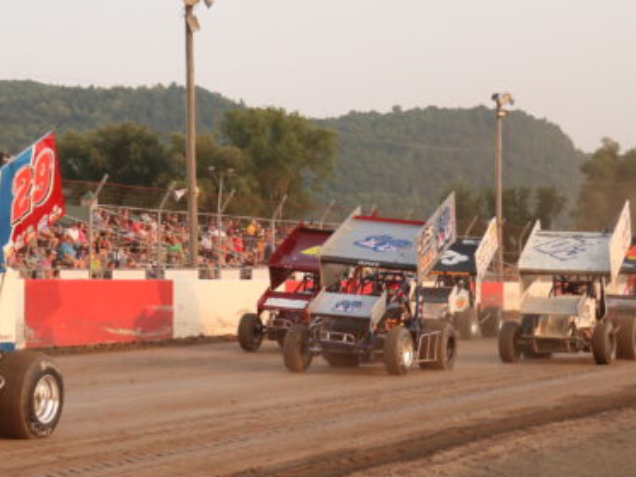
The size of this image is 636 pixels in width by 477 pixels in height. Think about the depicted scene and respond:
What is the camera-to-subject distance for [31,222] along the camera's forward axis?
1120 centimetres

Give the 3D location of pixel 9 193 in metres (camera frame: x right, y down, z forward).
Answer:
(-2.71, -0.39, 10.73)

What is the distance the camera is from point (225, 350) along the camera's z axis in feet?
79.1

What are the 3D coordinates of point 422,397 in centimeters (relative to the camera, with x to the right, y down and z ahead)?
(128, 197, 1564)

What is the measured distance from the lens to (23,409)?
11.0 metres

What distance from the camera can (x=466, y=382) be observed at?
1786 cm

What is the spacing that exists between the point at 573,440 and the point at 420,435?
142 centimetres

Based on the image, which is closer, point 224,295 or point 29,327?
point 29,327

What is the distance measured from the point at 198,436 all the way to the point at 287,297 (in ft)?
39.1

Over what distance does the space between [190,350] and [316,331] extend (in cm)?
544

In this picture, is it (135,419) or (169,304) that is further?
(169,304)

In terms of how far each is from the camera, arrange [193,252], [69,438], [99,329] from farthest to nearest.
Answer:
[193,252], [99,329], [69,438]

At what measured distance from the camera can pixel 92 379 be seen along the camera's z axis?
17226mm

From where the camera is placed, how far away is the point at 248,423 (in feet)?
41.7

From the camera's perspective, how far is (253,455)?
10590 mm

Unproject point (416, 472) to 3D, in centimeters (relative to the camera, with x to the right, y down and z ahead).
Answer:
(77, 184, 994)

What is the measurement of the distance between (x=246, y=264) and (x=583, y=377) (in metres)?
14.7

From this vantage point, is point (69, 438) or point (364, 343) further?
point (364, 343)

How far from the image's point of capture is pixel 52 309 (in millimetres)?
22077

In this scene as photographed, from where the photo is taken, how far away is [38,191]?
444 inches

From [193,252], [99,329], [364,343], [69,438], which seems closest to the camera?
[69,438]

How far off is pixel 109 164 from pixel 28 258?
5023 cm

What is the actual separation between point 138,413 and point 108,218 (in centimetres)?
1359
